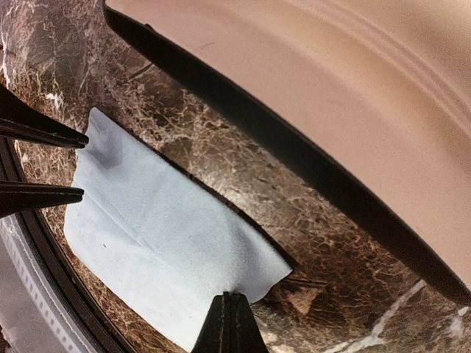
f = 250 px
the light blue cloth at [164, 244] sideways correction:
32 mm to the left
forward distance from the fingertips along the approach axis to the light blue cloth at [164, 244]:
31 mm
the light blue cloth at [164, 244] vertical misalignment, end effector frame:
6 mm up
